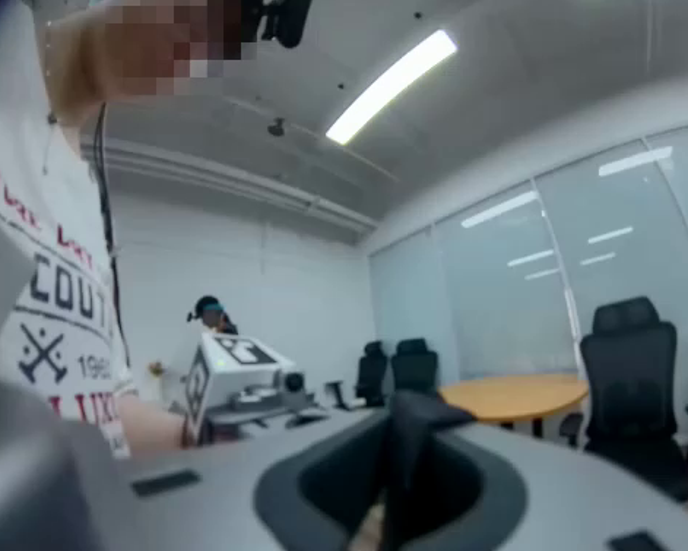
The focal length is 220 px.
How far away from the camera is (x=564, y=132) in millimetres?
1057

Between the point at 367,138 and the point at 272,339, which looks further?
the point at 367,138

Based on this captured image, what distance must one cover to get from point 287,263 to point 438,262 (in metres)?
1.501

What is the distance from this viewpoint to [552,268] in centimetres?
108.4

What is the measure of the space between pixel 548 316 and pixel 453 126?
6.866 feet

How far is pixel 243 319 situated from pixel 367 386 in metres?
1.336

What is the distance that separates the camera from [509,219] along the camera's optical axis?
1.395 metres

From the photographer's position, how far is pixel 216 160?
2179mm

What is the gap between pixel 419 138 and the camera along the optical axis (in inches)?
87.35

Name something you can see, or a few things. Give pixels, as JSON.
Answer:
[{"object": "chair", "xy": [639, 389]}, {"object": "dark strap", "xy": [402, 481]}]

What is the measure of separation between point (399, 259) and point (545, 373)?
1.690 m

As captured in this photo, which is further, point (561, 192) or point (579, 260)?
point (561, 192)

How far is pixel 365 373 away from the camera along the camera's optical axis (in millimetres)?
2205

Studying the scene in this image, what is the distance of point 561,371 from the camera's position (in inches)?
35.44

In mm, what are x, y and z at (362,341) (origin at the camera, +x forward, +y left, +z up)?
(2363, -196, -725)

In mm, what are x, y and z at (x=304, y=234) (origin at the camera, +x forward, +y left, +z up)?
(2544, 449, 462)

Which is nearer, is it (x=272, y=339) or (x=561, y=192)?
(x=561, y=192)

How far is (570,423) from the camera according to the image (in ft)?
1.403
